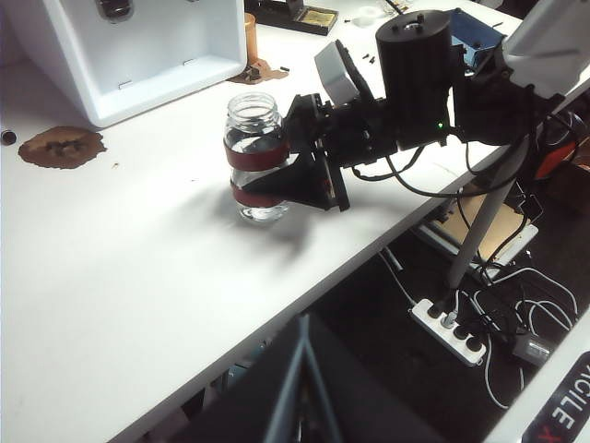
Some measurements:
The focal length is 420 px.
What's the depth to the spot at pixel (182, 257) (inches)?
17
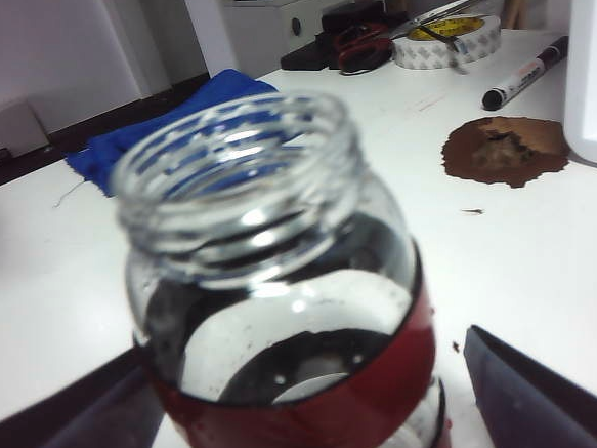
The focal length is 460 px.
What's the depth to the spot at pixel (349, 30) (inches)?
22
